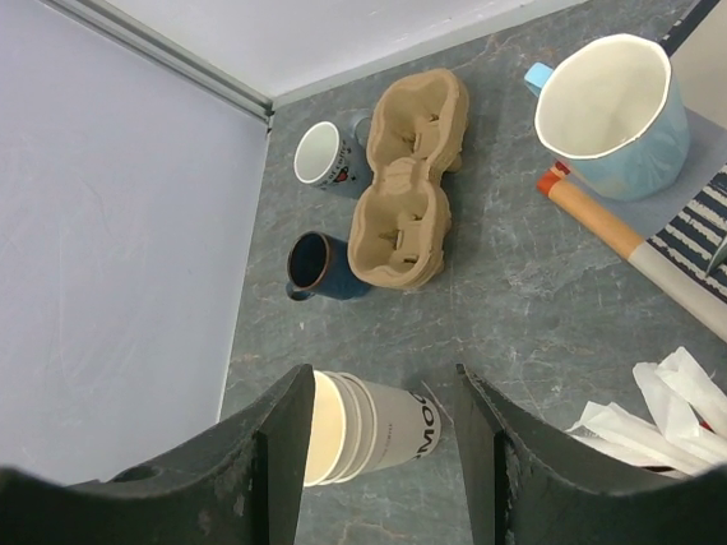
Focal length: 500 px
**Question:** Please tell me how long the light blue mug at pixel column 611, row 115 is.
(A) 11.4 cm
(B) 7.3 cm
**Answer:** A

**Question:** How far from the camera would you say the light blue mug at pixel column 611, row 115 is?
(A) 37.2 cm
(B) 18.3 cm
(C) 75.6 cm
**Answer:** A

